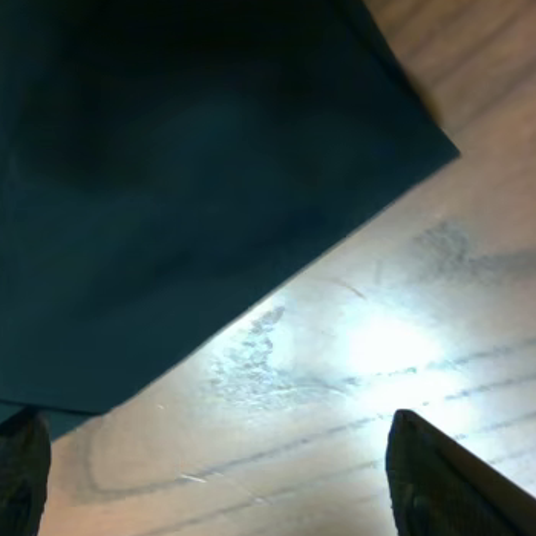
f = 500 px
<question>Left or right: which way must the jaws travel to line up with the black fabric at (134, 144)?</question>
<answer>Left.</answer>
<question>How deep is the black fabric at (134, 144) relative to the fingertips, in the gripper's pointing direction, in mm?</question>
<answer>76 millimeters.</answer>
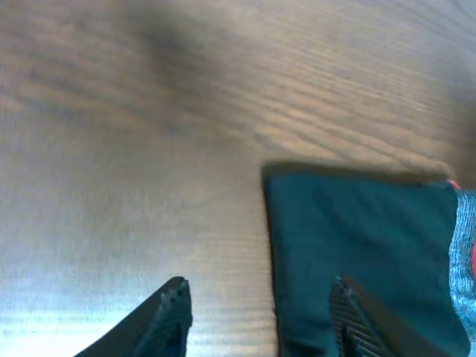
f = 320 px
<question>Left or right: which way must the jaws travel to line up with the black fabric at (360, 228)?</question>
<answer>Right.</answer>
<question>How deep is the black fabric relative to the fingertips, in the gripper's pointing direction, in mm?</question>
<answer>195 millimeters.</answer>
